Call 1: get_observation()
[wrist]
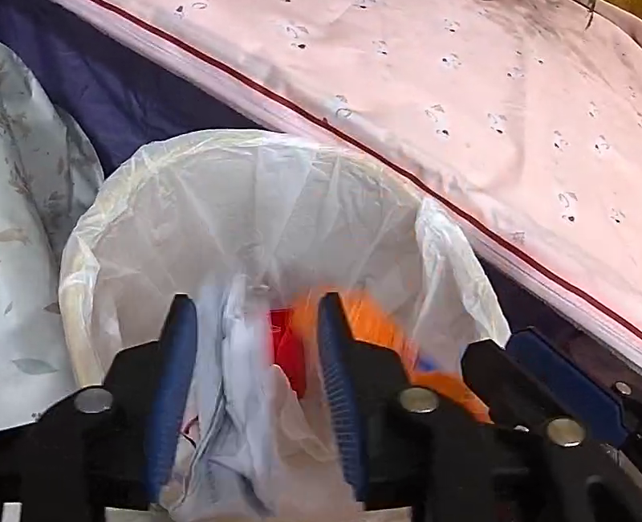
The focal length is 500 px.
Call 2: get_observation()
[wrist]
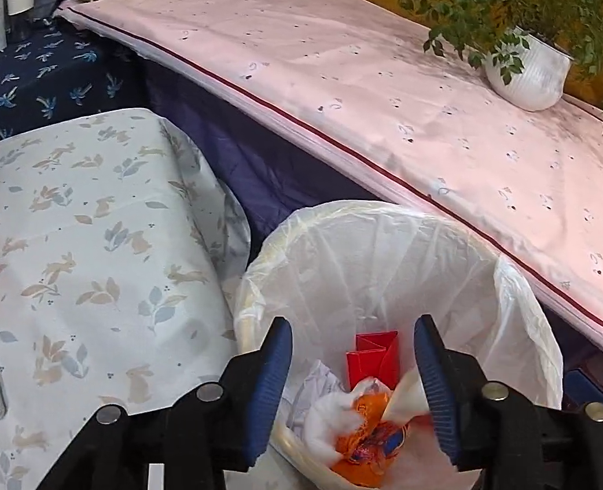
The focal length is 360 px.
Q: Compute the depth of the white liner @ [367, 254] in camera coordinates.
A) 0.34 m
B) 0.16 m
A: A
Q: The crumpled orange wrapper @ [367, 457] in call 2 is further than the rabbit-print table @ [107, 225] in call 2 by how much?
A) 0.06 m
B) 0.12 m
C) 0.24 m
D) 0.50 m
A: A
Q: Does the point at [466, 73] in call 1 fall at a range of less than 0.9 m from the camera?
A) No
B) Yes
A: B
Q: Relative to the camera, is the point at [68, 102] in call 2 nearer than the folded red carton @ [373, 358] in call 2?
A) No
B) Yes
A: A
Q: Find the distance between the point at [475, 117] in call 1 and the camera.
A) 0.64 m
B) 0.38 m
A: B
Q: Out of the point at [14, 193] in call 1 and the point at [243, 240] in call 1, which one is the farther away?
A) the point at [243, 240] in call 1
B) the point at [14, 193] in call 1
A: A
